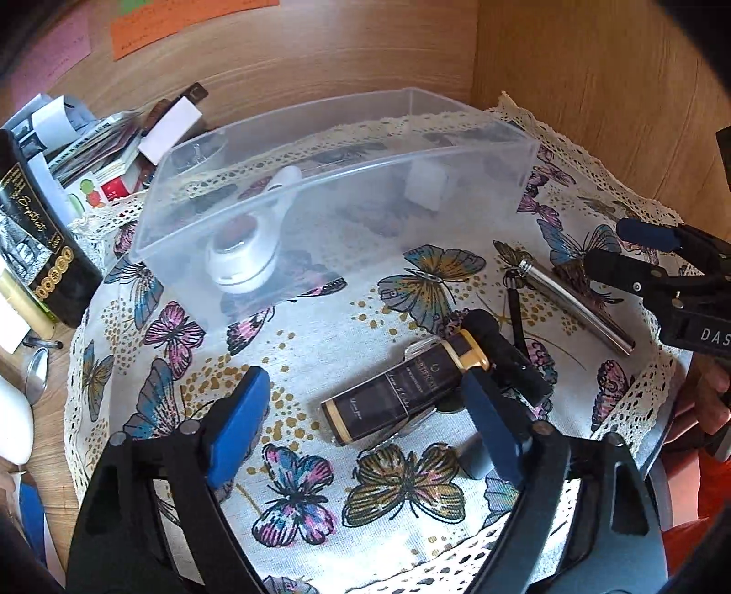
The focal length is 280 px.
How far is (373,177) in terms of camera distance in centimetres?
12.3

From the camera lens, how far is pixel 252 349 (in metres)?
0.142

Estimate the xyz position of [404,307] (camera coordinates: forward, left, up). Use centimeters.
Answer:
(15.7, -2.2, -0.7)

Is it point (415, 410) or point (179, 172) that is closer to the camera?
point (415, 410)

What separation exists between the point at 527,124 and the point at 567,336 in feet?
1.110

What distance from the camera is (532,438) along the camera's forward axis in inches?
2.44

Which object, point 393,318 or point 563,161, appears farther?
point 563,161

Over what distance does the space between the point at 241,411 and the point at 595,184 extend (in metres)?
0.428

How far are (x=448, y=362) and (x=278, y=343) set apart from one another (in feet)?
0.287

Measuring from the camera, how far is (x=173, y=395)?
123mm

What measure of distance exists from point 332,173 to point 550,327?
15.2 centimetres

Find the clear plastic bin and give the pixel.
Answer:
(320, 151)

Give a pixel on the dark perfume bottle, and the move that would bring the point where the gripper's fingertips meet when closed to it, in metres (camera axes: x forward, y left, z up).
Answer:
(402, 393), offset (-0.016, -0.016, -0.007)

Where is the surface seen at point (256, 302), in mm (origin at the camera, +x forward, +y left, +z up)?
(152, 63, -4)

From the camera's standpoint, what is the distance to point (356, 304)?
159 millimetres

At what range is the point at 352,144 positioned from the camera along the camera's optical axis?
0.290m

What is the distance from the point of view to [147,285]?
0.167 meters

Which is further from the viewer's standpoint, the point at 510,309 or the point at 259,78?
the point at 259,78

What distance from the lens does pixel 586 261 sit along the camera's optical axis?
12.4 cm

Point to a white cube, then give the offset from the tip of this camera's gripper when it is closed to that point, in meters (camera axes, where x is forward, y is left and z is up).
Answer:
(427, 185), offset (0.013, -0.034, 0.095)
